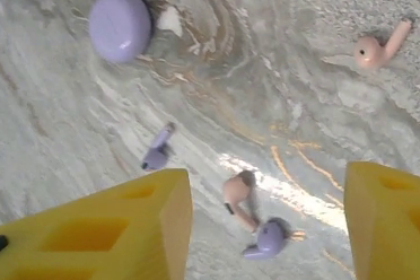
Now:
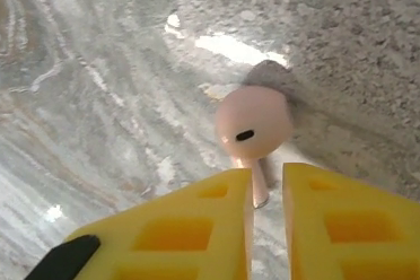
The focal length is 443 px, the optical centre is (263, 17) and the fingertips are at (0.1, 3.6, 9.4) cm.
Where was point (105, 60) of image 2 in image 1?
[274, 53]
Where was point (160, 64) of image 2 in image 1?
[303, 51]
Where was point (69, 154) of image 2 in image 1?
[240, 113]
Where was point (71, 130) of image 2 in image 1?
[245, 97]
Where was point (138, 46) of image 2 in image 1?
[292, 43]
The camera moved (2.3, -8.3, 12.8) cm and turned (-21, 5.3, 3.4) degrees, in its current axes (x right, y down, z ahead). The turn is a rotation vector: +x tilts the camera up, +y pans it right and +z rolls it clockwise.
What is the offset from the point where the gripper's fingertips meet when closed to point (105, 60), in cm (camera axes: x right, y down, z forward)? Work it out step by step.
Same point in image 1: (274, 53)
Lens distortion: small
Corrected for the turn = (274, 53) rotated by (21, -5.3, -3.4) degrees = (229, -113)
Disparity in y = -113 − 60 = -173 px
Pixels from centre = -113 − 17 = -130 px
Depth = (focal length × move down − pixels from centre × move ahead) ÷ disparity = (443 × (-8.3) − (-130) × 12.8) ÷ (-173) = (-3676.9 − (-1664)) ÷ (-173) = -2012.9 ÷ (-173) = 11.6 cm
Right of the camera = (x − centre x) × depth ÷ focal length = (105 − 263) × 11.6 ÷ 443 = -4.1 cm
Down from the camera = (y − centre y) × depth ÷ focal length = (60 − 17) × 11.6 ÷ 443 = 1.1 cm
From the fingertips = (right, down, depth) − fingertips = (-4.1, 1.1, 11.6) − (0.1, 3.6, 9.4) = (-4.2, -2.5, 2.2) cm
Is that point where the fingertips would close? no
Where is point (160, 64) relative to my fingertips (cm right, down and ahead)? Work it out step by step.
Same point in image 1: (303, 51)
Lens distortion: small
Corrected for the turn = (303, 51) rotated by (21, -5.3, -3.4) degrees = (259, -116)
Disparity in y = -116 − 64 = -180 px
Pixels from centre = -116 − 17 = -133 px
Depth = (focal length × move down − pixels from centre × move ahead) ÷ disparity = (443 × (-8.3) − (-133) × 12.8) ÷ (-180) = (-3676.9 − (-1702.4)) ÷ (-180) = -1974.5 ÷ (-180) = 11.0 cm
Right of the camera = (x − centre x) × depth ÷ focal length = (160 − 263) × 11.0 ÷ 443 = -2.6 cm
Down from the camera = (y − centre y) × depth ÷ focal length = (64 − 17) × 11.0 ÷ 443 = 1.2 cm
From the fingertips = (right, down, depth) − fingertips = (-2.6, 1.2, 11.0) − (0.1, 3.6, 9.4) = (-2.7, -2.4, 1.6) cm
Is that point where the fingertips would close? no
